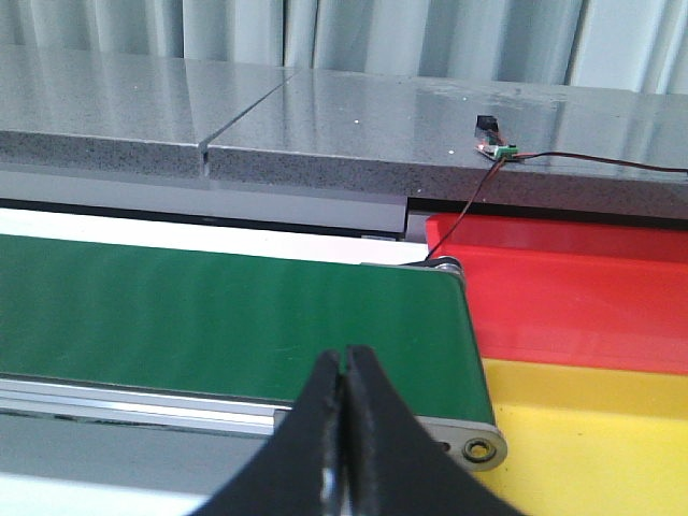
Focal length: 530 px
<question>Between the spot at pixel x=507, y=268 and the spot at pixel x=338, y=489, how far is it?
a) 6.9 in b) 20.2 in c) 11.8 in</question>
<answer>b</answer>
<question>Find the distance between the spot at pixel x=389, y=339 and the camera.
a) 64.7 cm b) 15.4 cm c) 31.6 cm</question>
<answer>c</answer>
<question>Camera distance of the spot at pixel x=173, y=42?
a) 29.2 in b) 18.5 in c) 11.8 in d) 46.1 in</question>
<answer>d</answer>
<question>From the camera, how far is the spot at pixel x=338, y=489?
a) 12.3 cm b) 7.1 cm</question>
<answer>b</answer>
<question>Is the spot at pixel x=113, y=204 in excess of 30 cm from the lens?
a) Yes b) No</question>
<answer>a</answer>
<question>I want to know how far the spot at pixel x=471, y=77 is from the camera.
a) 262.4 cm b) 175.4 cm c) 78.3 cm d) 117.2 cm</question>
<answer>d</answer>
